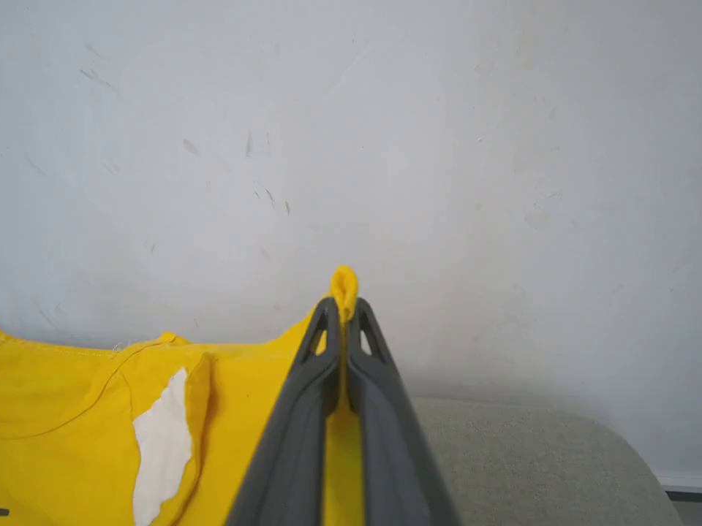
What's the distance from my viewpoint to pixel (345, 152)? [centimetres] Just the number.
34.5
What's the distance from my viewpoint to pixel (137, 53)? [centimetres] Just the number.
31.4
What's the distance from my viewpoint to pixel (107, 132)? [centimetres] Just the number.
35.9
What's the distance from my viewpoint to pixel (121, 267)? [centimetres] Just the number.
46.4
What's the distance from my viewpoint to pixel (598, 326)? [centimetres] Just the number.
43.4
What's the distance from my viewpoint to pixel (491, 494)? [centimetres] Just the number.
33.4
